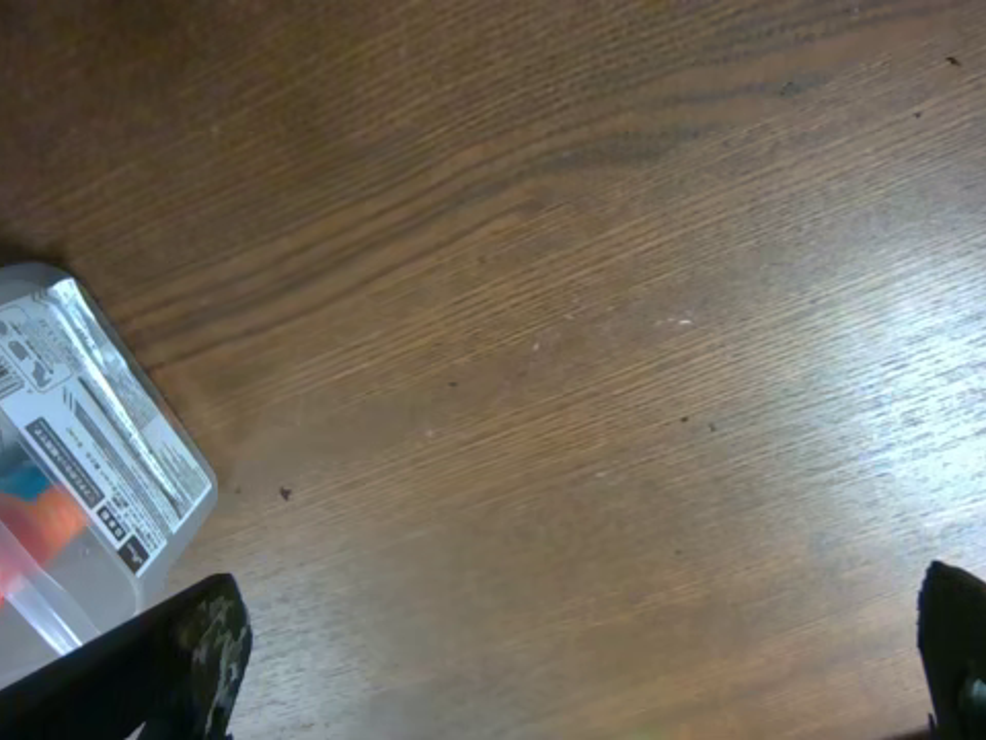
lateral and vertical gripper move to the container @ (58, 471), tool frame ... left 15 cm, down 4 cm
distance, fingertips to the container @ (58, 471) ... 18 cm
